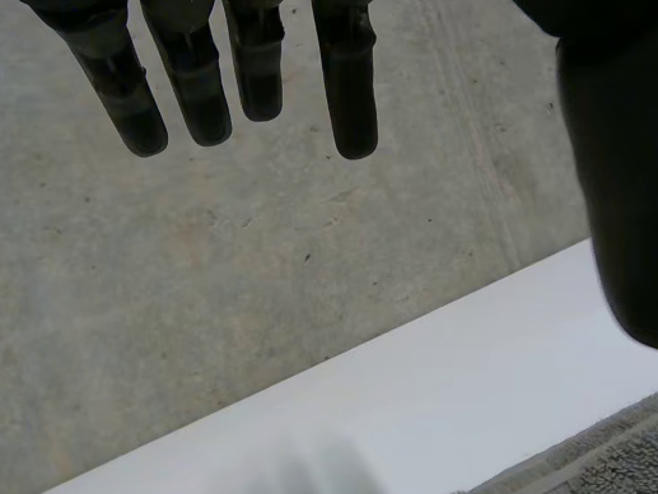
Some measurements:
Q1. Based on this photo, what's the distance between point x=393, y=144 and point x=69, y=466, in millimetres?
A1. approx. 419 millimetres

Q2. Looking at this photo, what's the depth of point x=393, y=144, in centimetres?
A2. approx. 49.6 centimetres

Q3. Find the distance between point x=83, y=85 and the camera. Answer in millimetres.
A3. approx. 437 millimetres

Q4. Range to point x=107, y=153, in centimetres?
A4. approx. 44.1 centimetres

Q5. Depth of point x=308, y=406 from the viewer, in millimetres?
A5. approx. 397 millimetres

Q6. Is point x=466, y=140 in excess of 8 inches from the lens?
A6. yes

